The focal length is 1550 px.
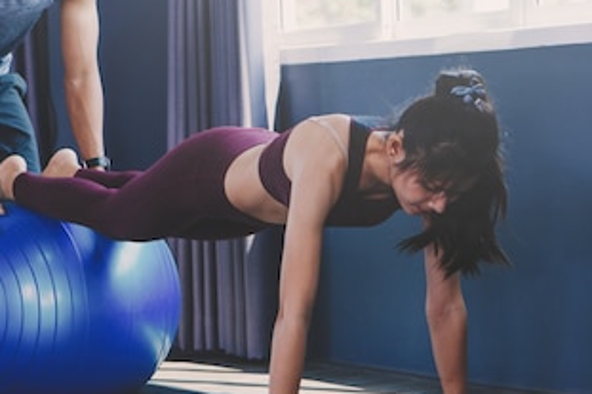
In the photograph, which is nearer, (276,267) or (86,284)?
(86,284)

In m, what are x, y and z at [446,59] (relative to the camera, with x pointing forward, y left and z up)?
(4.32, -0.42, 0.38)

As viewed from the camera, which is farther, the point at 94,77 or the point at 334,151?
the point at 94,77

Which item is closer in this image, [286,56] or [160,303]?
[160,303]

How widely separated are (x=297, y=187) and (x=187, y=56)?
1.97 meters

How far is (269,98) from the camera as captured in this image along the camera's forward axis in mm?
4879

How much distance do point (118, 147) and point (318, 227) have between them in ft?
8.44

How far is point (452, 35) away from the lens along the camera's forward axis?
432cm

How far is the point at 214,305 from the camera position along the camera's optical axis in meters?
5.01

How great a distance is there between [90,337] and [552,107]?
4.34ft

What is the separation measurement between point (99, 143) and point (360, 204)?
1.20m

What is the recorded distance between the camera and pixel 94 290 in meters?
3.68

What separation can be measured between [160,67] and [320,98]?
0.84 m

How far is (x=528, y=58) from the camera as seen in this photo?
4073 mm

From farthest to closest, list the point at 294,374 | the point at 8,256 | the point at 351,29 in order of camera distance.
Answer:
the point at 351,29
the point at 8,256
the point at 294,374

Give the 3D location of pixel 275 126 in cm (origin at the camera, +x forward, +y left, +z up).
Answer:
(491, 7, 22)

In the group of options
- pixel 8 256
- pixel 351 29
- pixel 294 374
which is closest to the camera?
pixel 294 374

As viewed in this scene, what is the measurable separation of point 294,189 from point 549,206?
42.7 inches

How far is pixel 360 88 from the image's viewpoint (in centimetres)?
460

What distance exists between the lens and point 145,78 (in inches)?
215

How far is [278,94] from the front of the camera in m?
4.91

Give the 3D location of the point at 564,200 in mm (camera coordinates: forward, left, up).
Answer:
(3979, -689, -10)

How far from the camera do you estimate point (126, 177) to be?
383 centimetres
